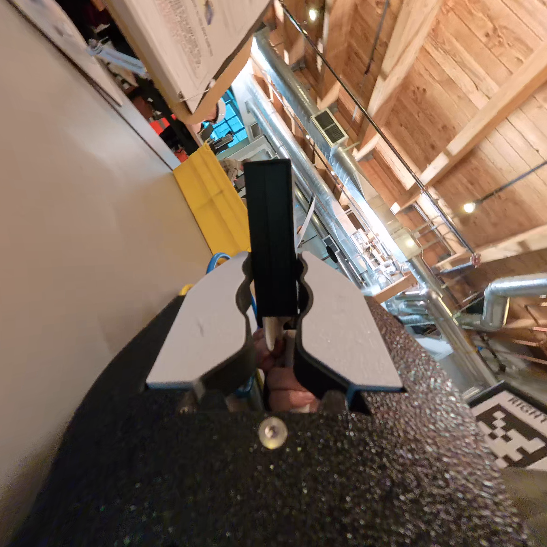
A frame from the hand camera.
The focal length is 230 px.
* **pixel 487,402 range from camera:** 26 inches
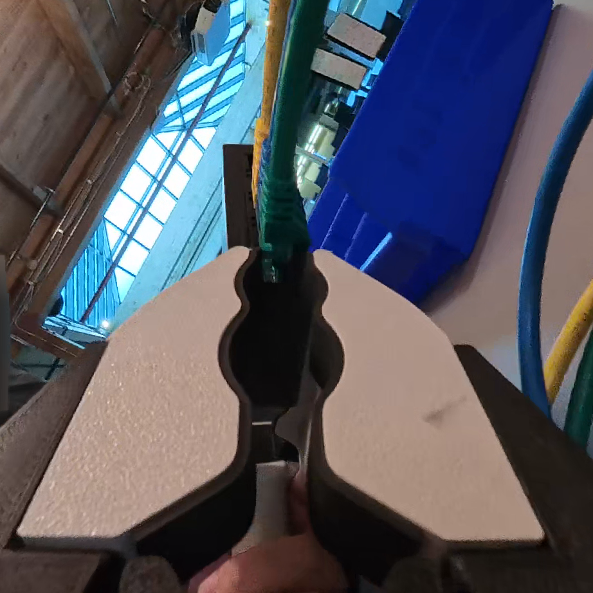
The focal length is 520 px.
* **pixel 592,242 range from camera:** 8 inches
